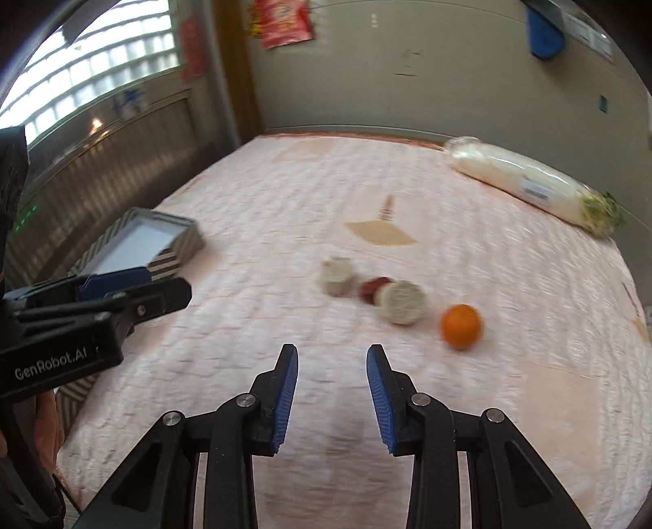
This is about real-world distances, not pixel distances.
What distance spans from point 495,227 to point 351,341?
226 millimetres

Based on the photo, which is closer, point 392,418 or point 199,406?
point 392,418

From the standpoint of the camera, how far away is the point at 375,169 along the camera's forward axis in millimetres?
358

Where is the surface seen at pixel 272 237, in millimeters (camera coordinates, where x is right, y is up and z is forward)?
(-59, 56, 266)

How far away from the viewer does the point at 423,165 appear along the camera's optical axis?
36.0 cm

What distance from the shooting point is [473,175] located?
31.3 cm

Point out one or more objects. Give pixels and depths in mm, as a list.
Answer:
- pale chunk (337, 277): 196 mm
- wrapped white radish (530, 183): 244 mm
- red date (372, 288): 190 mm
- orange (461, 326): 150 mm

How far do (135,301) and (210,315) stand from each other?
11.5 centimetres

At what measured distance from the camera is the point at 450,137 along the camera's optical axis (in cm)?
50.4

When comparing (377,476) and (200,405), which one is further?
(200,405)

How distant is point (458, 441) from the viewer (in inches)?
2.41

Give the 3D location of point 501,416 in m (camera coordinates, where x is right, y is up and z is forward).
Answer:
(0.058, -0.042, 0.060)

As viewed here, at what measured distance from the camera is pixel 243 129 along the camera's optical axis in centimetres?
63.9

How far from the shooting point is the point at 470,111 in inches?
16.85

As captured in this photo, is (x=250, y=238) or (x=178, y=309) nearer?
(x=178, y=309)

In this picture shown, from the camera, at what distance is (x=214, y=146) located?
1.983ft

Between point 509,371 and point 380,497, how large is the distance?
0.411 ft

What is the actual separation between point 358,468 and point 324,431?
33 millimetres
